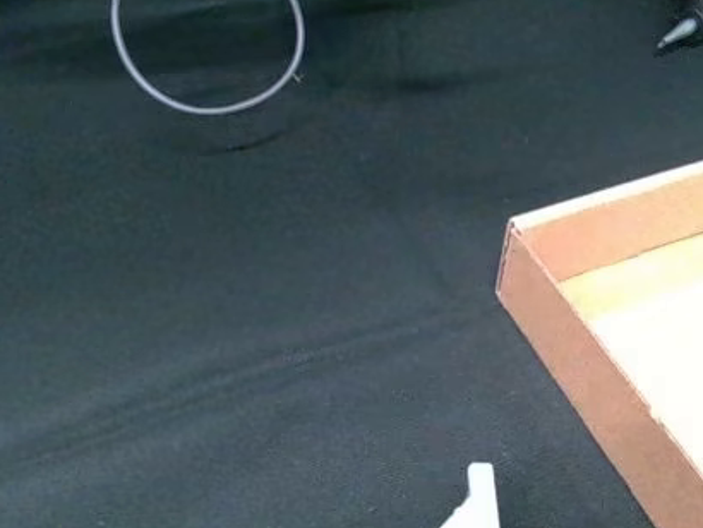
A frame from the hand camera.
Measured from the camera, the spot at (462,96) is 373 mm away.
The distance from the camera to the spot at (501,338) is 261 mm.
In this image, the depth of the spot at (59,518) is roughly 214 mm.
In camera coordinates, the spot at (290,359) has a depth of 256 mm.
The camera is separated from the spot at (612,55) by 400 mm.
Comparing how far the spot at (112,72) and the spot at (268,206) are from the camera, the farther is the spot at (112,72).
